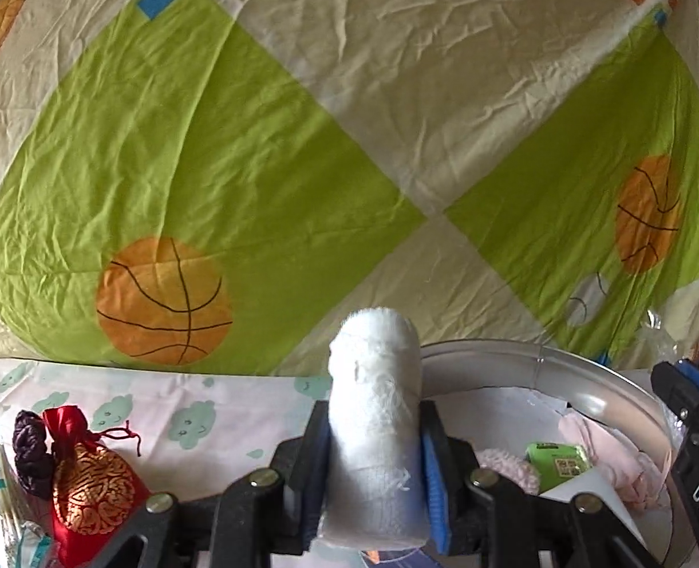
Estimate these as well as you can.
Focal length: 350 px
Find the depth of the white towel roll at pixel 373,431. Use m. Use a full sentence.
Along the camera's viewing axis, the white towel roll at pixel 373,431 is 0.091 m out.
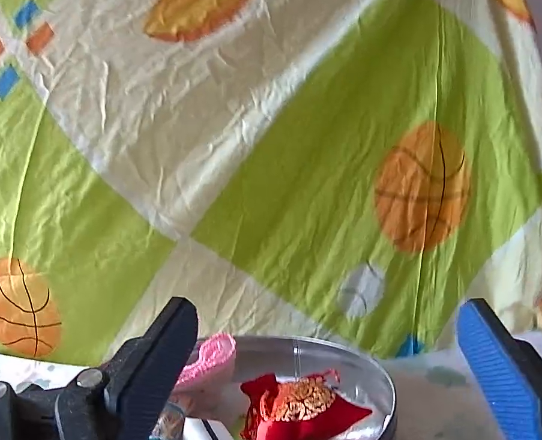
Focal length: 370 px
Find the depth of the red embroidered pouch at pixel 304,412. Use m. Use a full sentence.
Along the camera's viewing axis, the red embroidered pouch at pixel 304,412 is 0.226 m out.
